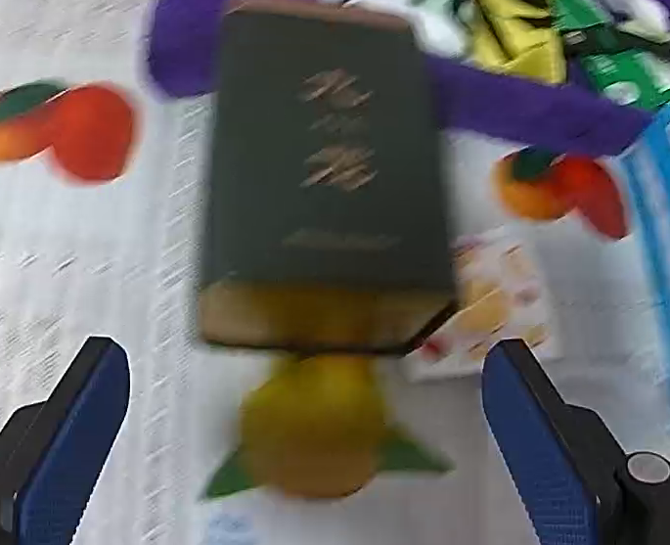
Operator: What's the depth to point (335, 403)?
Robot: 214 mm
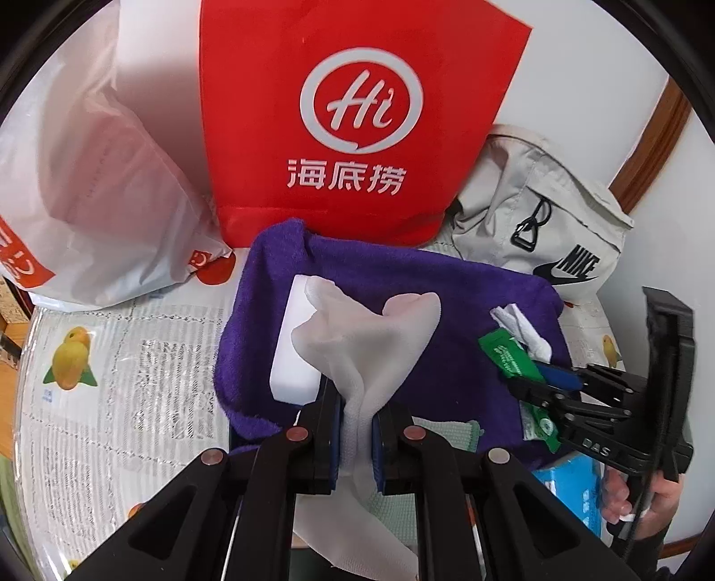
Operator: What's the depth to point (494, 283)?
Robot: 277 mm
